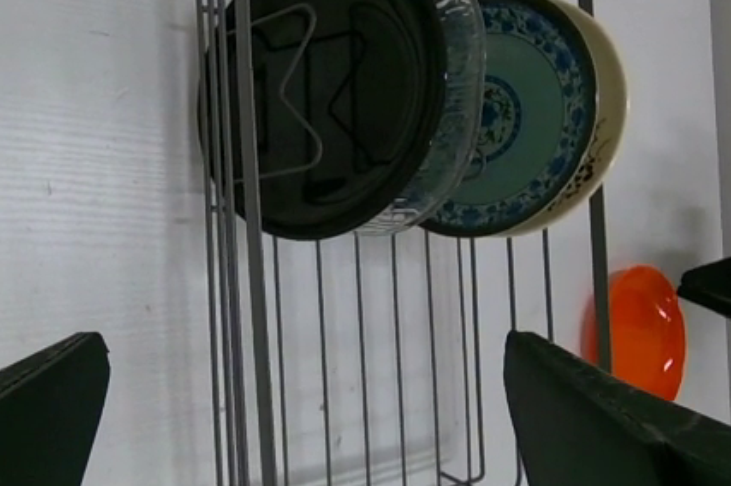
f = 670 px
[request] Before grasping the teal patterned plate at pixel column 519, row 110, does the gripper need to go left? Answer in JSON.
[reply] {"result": false}
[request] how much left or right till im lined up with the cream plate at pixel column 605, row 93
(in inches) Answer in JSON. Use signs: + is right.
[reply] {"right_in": 6.4}
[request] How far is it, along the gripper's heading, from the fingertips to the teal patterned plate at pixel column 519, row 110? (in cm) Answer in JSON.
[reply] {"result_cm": 24.5}
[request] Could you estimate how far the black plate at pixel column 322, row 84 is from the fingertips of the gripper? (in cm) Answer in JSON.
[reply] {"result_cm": 21.1}
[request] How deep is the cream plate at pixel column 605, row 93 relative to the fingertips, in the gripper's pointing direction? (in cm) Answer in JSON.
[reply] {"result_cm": 23.1}
